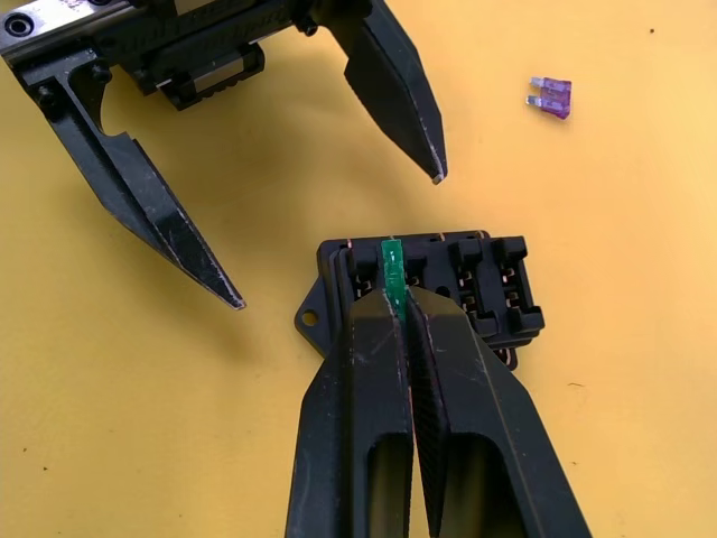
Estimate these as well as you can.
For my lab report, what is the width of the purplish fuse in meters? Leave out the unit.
0.02
